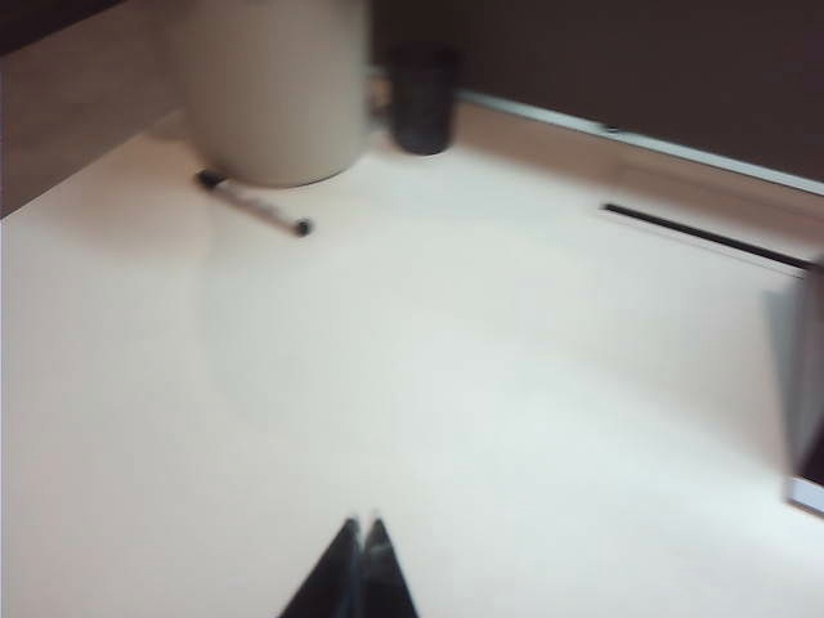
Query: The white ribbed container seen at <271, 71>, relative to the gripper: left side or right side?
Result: left
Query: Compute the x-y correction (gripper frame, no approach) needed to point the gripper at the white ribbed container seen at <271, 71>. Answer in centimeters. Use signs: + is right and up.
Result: -13.4, 12.9
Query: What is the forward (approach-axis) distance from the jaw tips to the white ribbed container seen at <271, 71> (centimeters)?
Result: 40.4
